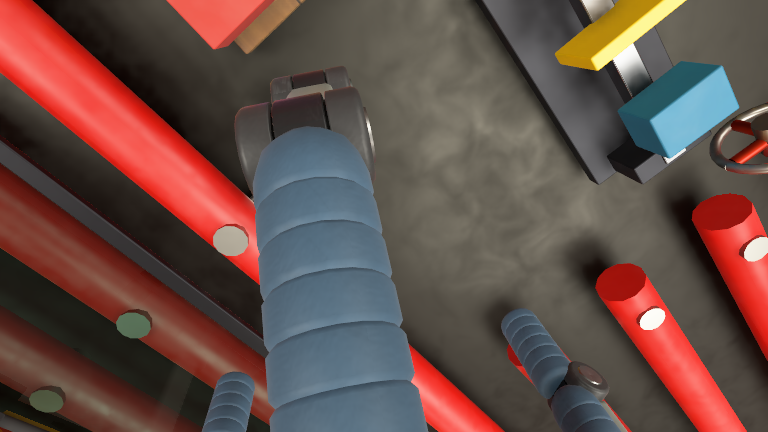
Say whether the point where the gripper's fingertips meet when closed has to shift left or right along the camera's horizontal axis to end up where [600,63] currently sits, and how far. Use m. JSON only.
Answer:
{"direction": "right", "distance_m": 0.193}

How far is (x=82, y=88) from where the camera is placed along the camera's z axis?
0.388 m

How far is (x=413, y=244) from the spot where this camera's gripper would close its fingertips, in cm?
42.6

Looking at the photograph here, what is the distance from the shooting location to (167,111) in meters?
0.487

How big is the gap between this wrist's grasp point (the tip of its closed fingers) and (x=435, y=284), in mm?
468

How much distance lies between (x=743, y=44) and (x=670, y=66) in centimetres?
12.8

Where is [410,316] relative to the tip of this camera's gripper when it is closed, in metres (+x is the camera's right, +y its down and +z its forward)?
(0.048, 0.122, 0.472)

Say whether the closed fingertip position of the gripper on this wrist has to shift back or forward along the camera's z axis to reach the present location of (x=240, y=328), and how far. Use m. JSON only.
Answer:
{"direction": "forward", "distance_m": 0.293}

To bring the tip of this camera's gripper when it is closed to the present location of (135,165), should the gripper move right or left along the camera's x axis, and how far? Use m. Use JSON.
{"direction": "left", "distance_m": 0.230}

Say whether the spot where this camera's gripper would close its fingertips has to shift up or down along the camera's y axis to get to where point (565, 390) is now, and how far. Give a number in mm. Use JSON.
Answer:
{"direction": "down", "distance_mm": 33}

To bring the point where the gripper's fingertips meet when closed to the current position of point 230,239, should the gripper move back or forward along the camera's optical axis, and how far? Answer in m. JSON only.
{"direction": "forward", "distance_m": 0.282}

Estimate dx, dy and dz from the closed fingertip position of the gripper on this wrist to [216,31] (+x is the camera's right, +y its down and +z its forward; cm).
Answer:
(-13.8, -18.8, 20.6)

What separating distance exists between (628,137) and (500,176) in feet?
0.518

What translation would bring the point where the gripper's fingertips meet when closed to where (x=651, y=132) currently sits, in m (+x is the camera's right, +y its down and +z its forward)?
(0.260, -0.105, 0.235)

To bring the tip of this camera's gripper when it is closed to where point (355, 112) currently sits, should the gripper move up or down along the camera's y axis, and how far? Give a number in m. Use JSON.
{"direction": "up", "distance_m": 0.041}

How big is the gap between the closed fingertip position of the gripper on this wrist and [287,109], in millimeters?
121

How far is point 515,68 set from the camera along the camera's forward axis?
1.697ft

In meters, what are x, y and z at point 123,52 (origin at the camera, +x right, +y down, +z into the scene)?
(-0.275, -0.172, 0.458)

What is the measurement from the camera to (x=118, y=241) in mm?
410

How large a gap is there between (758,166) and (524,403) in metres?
0.518
